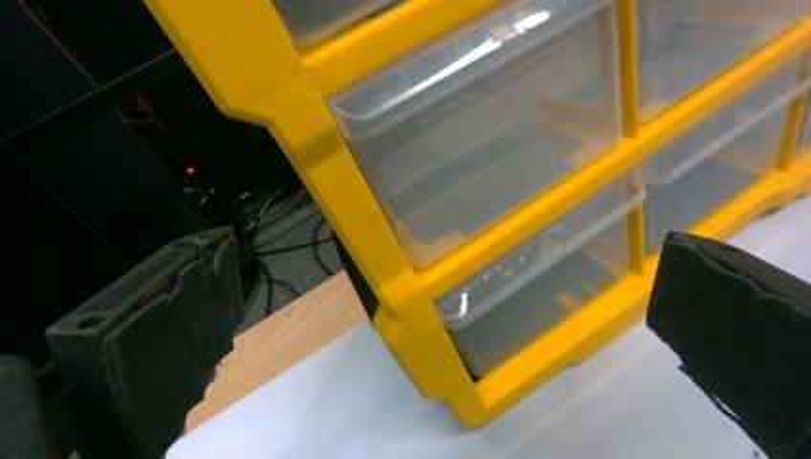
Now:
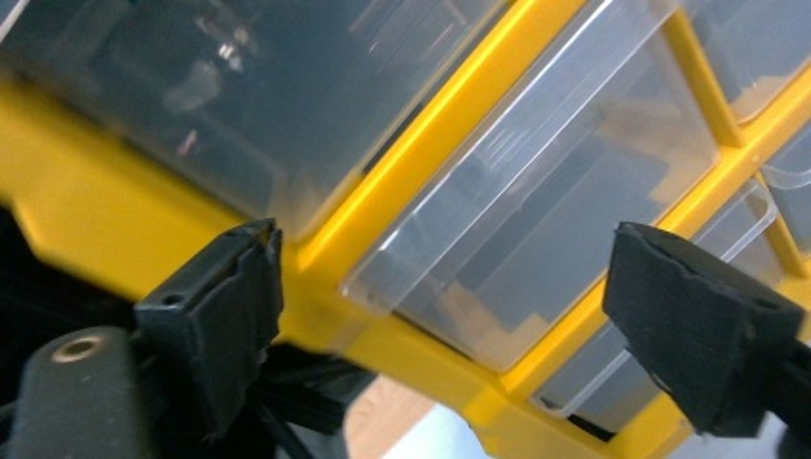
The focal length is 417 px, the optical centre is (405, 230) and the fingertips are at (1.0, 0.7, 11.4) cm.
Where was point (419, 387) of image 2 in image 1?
[358, 252]
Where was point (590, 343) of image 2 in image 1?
[491, 268]
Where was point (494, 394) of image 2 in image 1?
[411, 279]
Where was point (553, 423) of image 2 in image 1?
[445, 328]
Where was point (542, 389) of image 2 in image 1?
[443, 299]
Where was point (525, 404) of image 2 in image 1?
[430, 301]
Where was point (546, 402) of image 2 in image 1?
[442, 311]
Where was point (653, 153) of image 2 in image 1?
[572, 134]
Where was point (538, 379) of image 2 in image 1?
[443, 286]
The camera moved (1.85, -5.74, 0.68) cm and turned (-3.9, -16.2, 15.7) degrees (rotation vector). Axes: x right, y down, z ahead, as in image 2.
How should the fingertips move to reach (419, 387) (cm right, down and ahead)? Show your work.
Same point in image 1: (358, 252)
Lens distortion: small
Without the rotation = (358, 252) rotated by (3.9, 16.2, -15.7) degrees = (479, 220)
Shift in y = 220 - 387 = -167 px
Pixels from centre = 220 - 230 = -10 px
Depth = (focal length * move down - pixels from centre * move ahead) / shift = (417 * (-5.74) - (-10) * 0.68) / (-167) = (-2393.58 - (-6.8)) / (-167) = -2386.78 / (-167) = 14.3 cm
Right of the camera = (x - centre x) * depth / focal length = (419 - 405) * 14.3 / 417 = 0.5 cm
Down from the camera = (y - centre y) * depth / focal length = (387 - 230) * 14.3 / 417 = 5.4 cm
From the fingertips = (right, down, depth) - fingertips = (0.5, 5.4, 14.3) - (1.0, 0.7, 11.4) = (-0.5, 4.7, 2.9) cm
Between the fingers? no
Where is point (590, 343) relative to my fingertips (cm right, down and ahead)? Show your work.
Same point in image 1: (491, 268)
Lens distortion: small
Without the rotation = (491, 268) rotated by (3.9, 16.2, -15.7) degrees = (628, 198)
Shift in y = 198 - 343 = -145 px
Pixels from centre = 198 - 230 = -32 px
Depth = (focal length * move down - pixels from centre * move ahead) / shift = (417 * (-5.74) - (-32) * 0.68) / (-145) = (-2393.58 - (-21.76)) / (-145) = -2371.82 / (-145) = 16.4 cm
Right of the camera = (x - centre x) * depth / focal length = (590 - 405) * 16.4 / 417 = 7.3 cm
Down from the camera = (y - centre y) * depth / focal length = (343 - 230) * 16.4 / 417 = 4.4 cm
From the fingertips = (right, down, depth) - fingertips = (7.3, 4.4, 16.4) - (1.0, 0.7, 11.4) = (6.3, 3.7, 5.0) cm
Between the fingers? no
